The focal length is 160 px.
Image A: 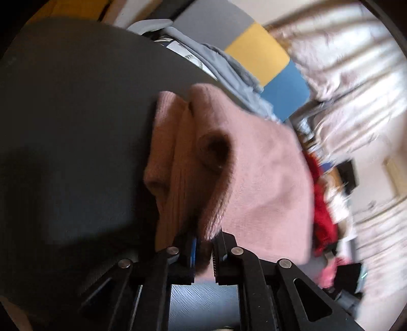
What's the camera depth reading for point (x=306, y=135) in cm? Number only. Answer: 135.4
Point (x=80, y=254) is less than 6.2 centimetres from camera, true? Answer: No
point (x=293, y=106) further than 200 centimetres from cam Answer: No
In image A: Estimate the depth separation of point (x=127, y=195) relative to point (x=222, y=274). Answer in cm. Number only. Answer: 6.4
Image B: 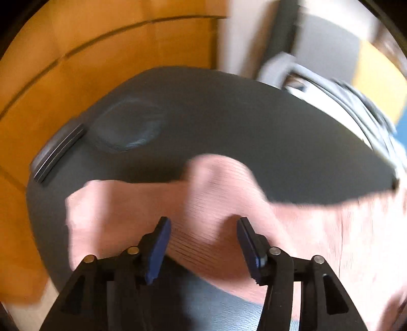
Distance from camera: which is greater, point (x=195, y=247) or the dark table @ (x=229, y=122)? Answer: dark table @ (x=229, y=122)
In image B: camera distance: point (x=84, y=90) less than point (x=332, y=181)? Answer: No
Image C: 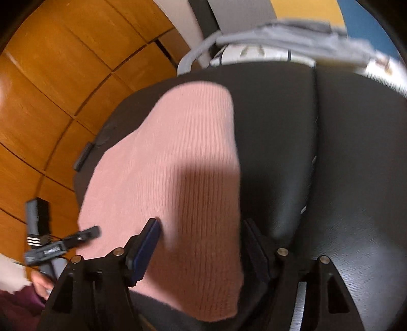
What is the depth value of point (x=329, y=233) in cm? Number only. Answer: 10.0
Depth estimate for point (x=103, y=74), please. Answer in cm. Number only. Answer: 70.4
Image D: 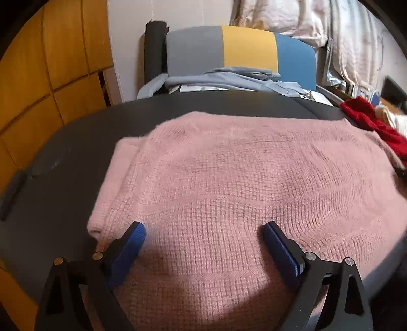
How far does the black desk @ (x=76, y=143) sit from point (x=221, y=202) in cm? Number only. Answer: 33.8
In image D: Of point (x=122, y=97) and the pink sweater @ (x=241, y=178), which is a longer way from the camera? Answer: point (x=122, y=97)
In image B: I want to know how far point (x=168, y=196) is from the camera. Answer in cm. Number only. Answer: 13.2
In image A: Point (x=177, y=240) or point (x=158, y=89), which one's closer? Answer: point (x=177, y=240)
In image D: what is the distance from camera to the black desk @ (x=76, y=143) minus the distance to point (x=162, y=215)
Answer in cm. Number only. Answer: 14.1
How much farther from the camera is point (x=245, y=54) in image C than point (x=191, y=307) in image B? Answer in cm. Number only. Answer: 42.1
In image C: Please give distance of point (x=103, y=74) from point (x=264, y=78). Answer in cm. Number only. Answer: 100.0
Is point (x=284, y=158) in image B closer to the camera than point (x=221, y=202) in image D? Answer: No
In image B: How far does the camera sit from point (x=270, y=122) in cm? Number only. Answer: 18.6
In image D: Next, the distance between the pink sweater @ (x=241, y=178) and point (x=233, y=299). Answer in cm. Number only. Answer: 9.5
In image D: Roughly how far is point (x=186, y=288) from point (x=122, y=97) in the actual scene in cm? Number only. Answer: 153.4
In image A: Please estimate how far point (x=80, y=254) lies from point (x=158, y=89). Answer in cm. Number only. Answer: 23.6
